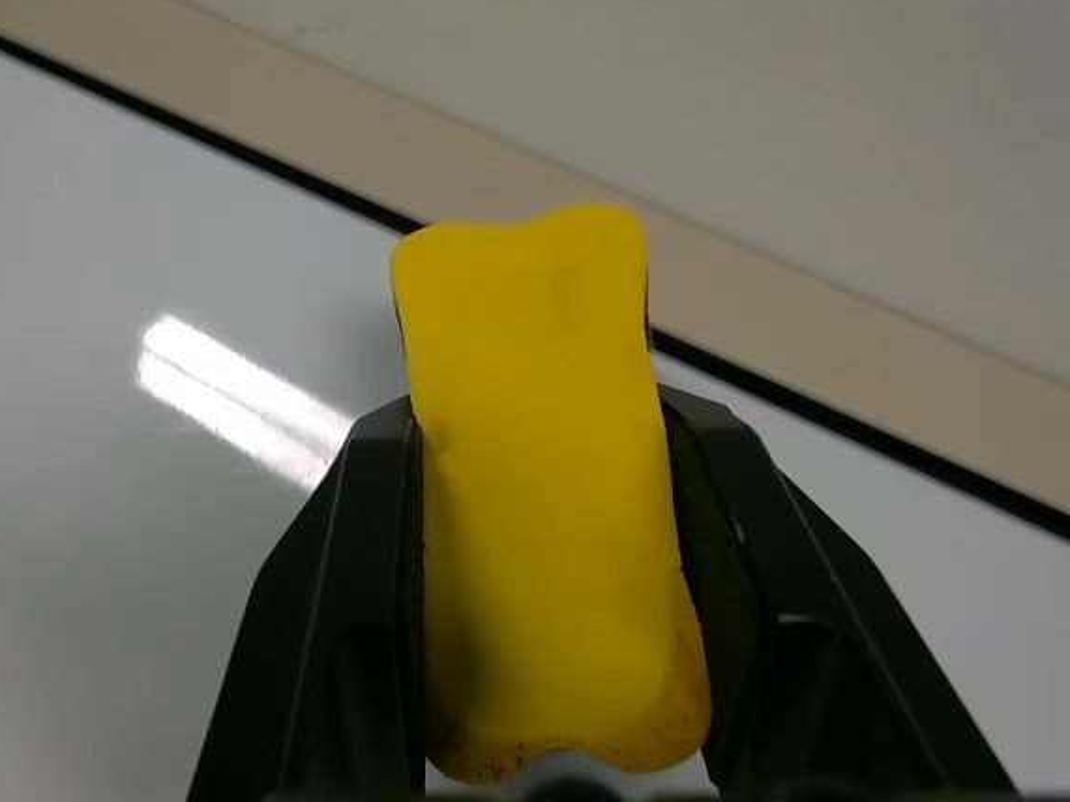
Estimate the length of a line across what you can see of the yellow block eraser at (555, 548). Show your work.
Actual span ≈ 6.6 cm
Edges: (526, 221), (574, 748)
Apparent span = sqrt((574 - 526)^2 + (748 - 221)^2) = 529 px
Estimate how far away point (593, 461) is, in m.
0.084
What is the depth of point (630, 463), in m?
0.083
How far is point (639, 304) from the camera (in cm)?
9.7
